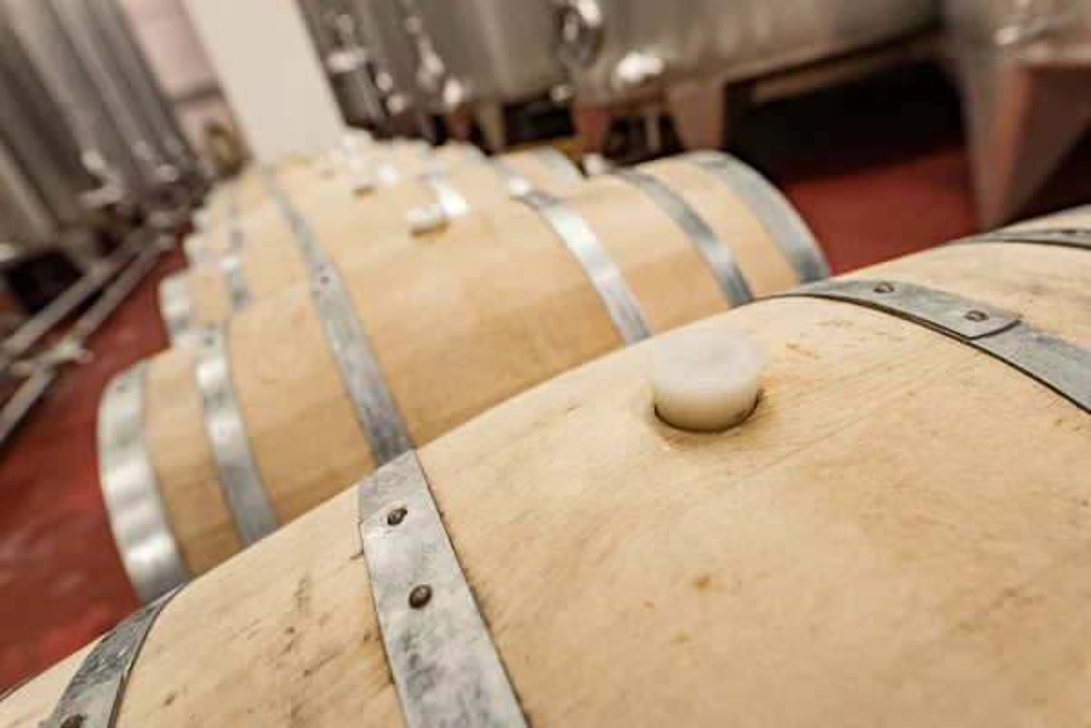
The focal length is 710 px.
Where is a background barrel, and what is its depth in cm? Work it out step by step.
Position in the image: (420, 352)
Endpoints: (104, 488), (775, 193)
Apparent size = sqrt((775 - 104)^2 + (488 - 193)^2) = 733 px
Physical size: about 83.5 cm
Depth = focal length * physical size / apparent size = 710 * 83.5 / 733 = 80.9 cm
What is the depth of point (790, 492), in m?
0.427
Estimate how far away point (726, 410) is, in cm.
46.3
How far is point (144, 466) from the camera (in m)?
0.736
